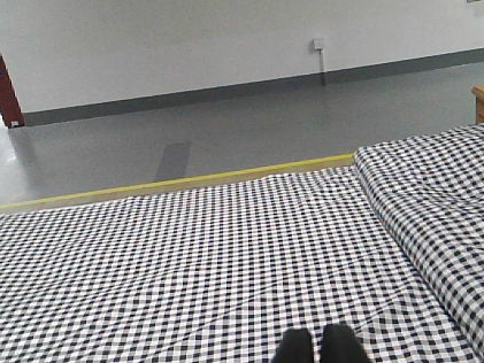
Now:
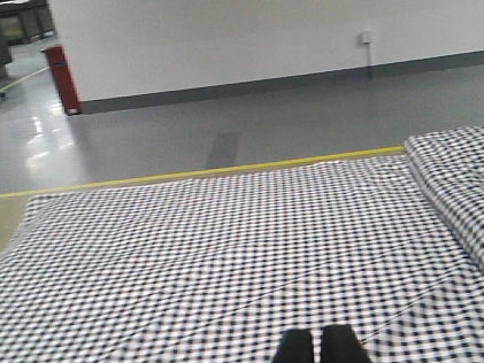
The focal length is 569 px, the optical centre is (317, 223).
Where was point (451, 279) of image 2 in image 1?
[401, 299]
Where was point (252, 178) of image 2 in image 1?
[202, 193]
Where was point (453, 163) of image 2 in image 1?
[402, 175]
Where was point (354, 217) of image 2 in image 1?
[305, 233]
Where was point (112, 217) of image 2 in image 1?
[50, 240]
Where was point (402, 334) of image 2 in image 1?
hidden
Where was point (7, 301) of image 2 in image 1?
out of view
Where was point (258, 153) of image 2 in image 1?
[210, 163]
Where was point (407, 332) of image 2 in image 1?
hidden
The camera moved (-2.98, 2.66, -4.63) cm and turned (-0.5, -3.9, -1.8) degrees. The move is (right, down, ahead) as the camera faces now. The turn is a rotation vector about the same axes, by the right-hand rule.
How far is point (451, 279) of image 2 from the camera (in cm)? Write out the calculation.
Same point in image 1: (401, 299)
Lens distortion: small
With the camera's turn undone = (401, 299) rotated by (0.5, 3.9, 1.8) degrees = (439, 298)
Shift in y = 298 - 279 = 19 px
Pixels from centre = 298 - 223 = 75 px
Depth = (focal length · move down - pixels from centre · move ahead) / shift = (569 · 2.66 - 75 · (-4.63)) / 19 = (1513.54 - (-347.25)) / 19 = 1860.79 / 19 = 97.9 cm
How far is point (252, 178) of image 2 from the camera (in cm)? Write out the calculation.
Same point in image 1: (202, 193)
Lens distortion: small
With the camera's turn undone = (202, 193) rotated by (0.5, 3.9, 1.8) degrees = (243, 185)
Shift in x = 243 - 252 = -9 px, too small to triangulate
Estimated depth ≈ 154.3 cm
